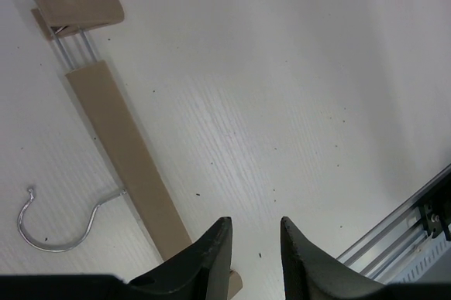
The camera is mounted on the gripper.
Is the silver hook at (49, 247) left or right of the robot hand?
Left for the silver hook at (49, 247).
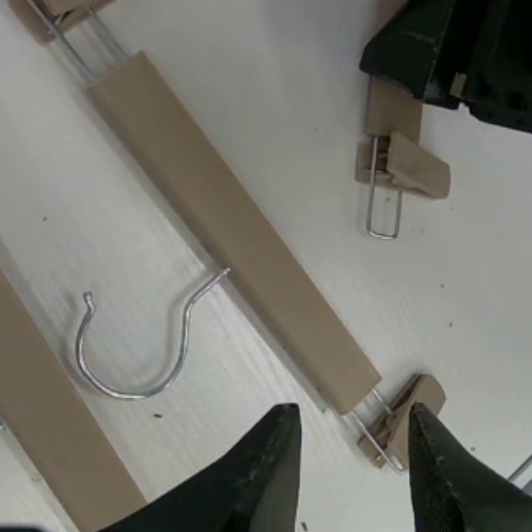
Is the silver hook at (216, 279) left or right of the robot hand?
Left for the silver hook at (216, 279).
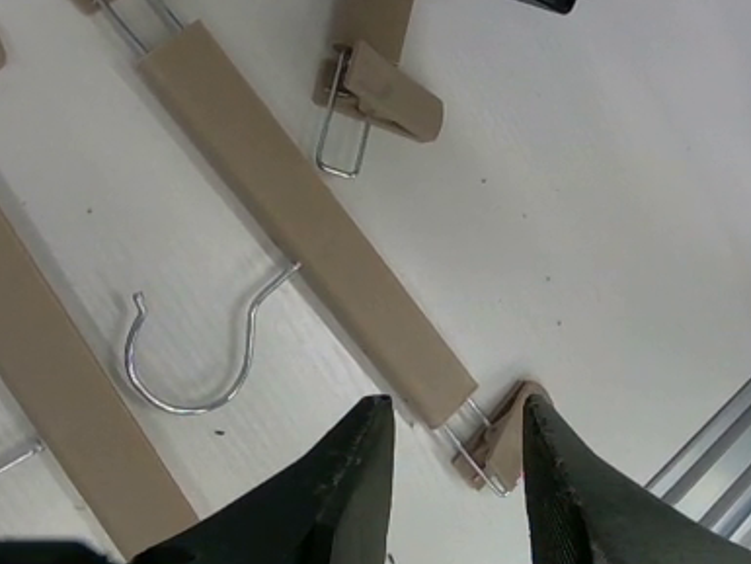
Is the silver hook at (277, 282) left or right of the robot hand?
Left for the silver hook at (277, 282).
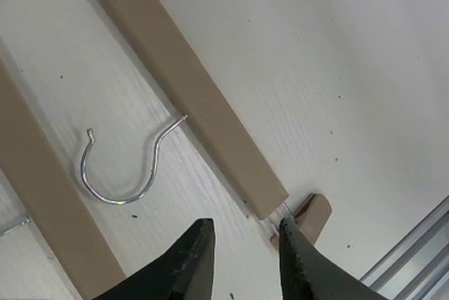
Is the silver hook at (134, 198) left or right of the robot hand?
Left for the silver hook at (134, 198).
